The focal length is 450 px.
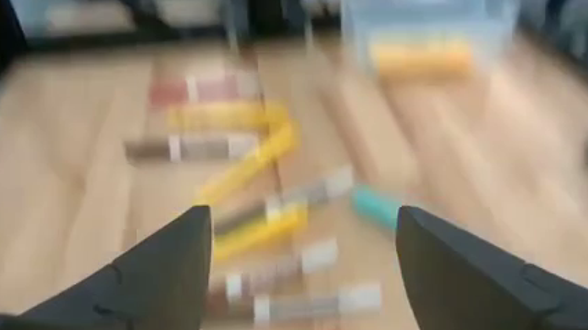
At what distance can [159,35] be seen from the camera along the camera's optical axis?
0.610 meters

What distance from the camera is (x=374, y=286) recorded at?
13.22 inches

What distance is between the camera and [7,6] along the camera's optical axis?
21.53 inches

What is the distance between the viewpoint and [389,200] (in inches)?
15.78

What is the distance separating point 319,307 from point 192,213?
0.244m

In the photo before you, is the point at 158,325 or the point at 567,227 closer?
the point at 158,325

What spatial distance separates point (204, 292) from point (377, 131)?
15.87 inches

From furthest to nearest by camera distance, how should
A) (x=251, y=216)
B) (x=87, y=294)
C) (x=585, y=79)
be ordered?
1. (x=585, y=79)
2. (x=251, y=216)
3. (x=87, y=294)

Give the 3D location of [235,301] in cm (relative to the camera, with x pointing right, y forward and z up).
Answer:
(-4.3, 32.3, -9.8)

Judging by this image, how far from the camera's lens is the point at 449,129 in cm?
48.3

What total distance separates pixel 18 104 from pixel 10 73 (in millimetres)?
93

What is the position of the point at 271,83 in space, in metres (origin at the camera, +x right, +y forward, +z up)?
(-0.029, 0.553, 0.102)

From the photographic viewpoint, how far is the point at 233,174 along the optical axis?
42.1 centimetres

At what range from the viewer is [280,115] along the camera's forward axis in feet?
1.597

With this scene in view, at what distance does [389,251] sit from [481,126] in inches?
8.17

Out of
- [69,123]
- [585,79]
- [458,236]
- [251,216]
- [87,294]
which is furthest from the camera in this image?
[585,79]

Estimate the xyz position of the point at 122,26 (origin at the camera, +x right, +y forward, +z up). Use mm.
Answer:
(-254, 634, 204)

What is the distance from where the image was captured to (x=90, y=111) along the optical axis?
508 millimetres

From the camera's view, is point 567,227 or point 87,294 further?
point 567,227

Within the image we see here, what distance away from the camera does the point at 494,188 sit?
1.361ft

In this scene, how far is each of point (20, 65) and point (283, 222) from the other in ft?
1.552

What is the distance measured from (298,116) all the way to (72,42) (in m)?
0.362

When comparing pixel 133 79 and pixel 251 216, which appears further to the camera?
pixel 133 79
